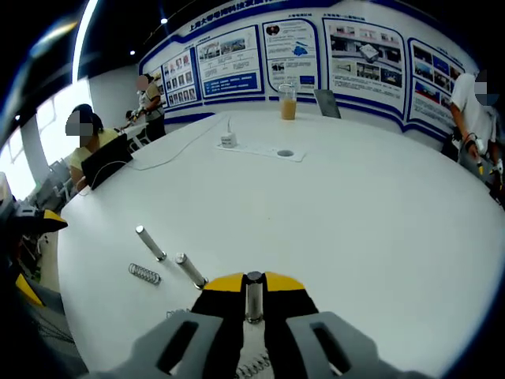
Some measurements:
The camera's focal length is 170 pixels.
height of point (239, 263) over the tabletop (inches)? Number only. 0.0
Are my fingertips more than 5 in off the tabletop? No.
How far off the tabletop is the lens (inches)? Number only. 6.8
